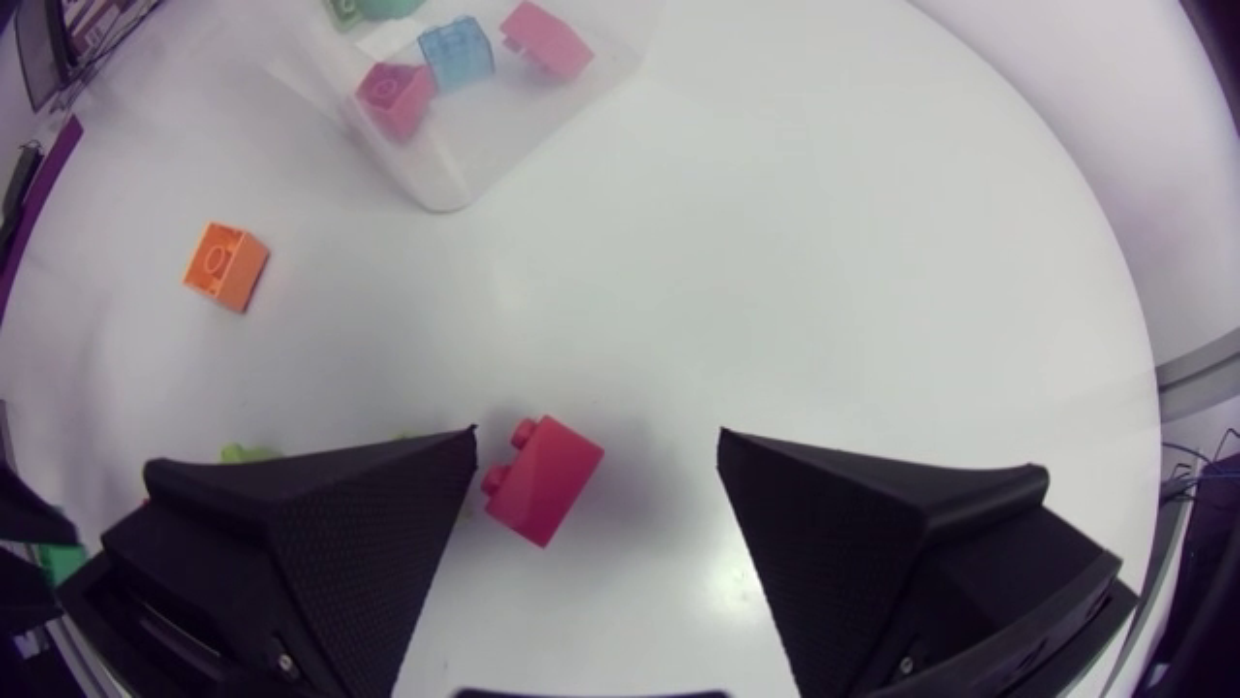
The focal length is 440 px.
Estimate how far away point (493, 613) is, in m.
0.122
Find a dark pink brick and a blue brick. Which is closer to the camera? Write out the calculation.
Dark pink brick: at (545, 475), depth ≈ 11.0 cm
Blue brick: at (460, 53), depth ≈ 17.6 cm
Compare the depths: 11.0 < 17.6
Closer to the camera: dark pink brick
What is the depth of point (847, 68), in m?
0.215
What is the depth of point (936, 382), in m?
0.155
